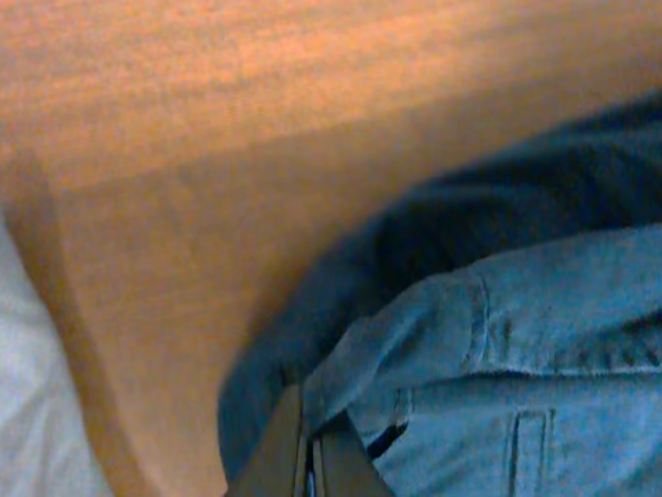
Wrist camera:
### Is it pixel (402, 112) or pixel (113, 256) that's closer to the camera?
Pixel (113, 256)

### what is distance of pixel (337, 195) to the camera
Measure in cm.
Approximately 27.1 centimeters

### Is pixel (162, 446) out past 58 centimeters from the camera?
No

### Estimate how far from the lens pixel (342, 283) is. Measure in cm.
Approximately 26.0 centimeters

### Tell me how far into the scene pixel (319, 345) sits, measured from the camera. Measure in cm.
Approximately 24.9 centimeters

